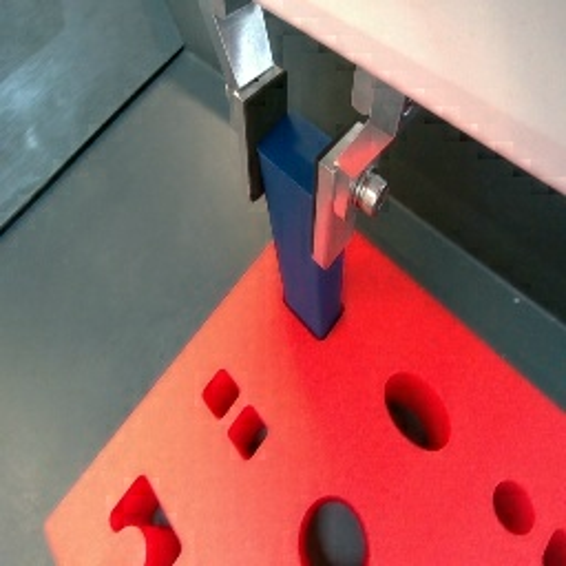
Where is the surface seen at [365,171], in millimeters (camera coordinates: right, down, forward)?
(29, -27, 111)

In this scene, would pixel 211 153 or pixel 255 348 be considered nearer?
pixel 255 348

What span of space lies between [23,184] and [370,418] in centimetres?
38.3

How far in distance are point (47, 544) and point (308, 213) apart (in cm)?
25.8

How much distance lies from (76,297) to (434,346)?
0.972ft

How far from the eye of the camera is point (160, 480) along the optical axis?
193 mm

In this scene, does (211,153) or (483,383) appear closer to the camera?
(483,383)

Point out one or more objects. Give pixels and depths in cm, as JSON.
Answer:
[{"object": "red block", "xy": [443, 498], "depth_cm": 16.7}]

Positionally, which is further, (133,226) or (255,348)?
(133,226)

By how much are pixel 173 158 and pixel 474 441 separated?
31.6cm

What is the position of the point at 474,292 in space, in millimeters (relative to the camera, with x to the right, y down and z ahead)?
(147, 6, 255)

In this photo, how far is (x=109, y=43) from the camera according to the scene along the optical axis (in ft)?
1.260

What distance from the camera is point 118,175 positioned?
0.357m

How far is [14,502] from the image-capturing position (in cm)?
25.4

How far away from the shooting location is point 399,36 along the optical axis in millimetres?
73

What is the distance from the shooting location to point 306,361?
20.3cm

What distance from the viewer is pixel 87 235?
13.21 inches

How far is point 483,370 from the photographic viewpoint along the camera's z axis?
0.187m
